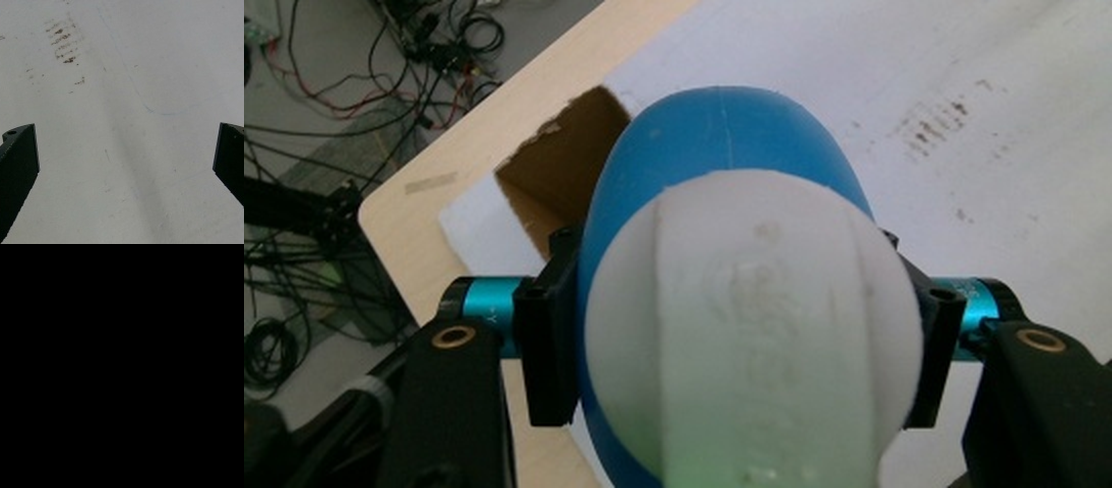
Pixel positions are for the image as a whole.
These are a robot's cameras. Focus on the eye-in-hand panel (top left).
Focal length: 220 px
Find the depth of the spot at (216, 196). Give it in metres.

~0.252 metres

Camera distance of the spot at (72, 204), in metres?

~0.247 metres

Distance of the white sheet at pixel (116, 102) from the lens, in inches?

~10.7 inches

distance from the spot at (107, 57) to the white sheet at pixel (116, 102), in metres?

~0.061 metres

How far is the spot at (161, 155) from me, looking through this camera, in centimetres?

~26.0 centimetres

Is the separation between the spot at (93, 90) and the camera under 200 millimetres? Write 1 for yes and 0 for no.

0

